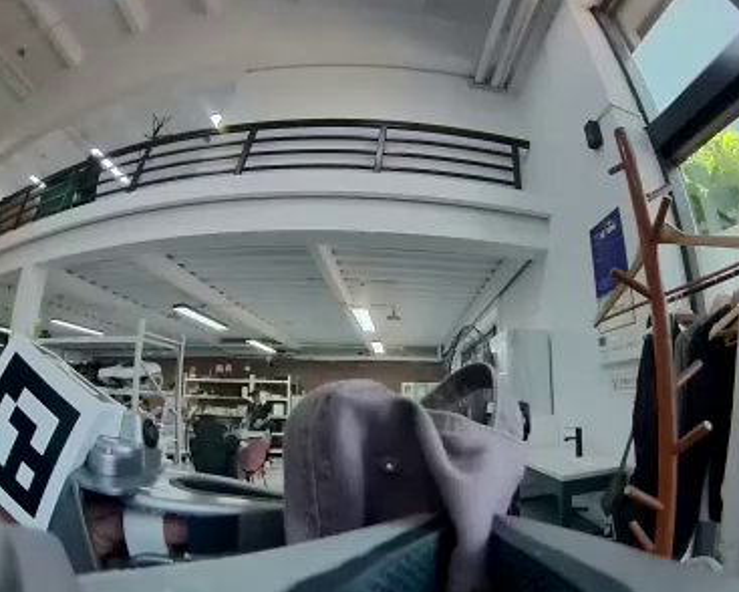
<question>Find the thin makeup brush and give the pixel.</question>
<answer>There isn't a thin makeup brush in this view.</answer>
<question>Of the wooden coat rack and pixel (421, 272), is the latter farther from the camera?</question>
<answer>yes</answer>
